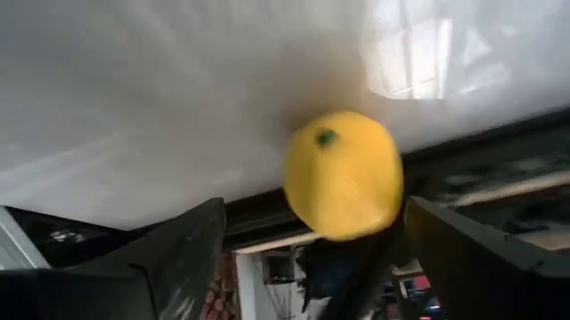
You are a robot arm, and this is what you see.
What's the camera's distance to the surface at 292,42 in cm? Round it. -> Roughly 10 cm.
Looking at this photo, what's the depth of the yellow lemon @ 344,173 in cm? Round it. -> Roughly 11 cm.
Depth reading at the surface at 149,272 in cm? Round it. -> Roughly 6 cm.
Please determine how far apart the yellow lemon @ 344,173 and the surface at 149,272 are. Measure in cm. Round it. -> Roughly 7 cm.
Judging from the image, how far is the surface at 241,75 from the surface at 40,90 in cm? Round it. -> Roughly 8 cm.
Checking: how far is the surface at 397,134 from my camera right now in cm? Round it. -> Roughly 17 cm.
In this picture, how far from the camera is the surface at 493,133 in cm? Round it. -> Roughly 18 cm.
From this vantage point, how far off is the surface at 40,90 in cm? Round it. -> Roughly 11 cm.
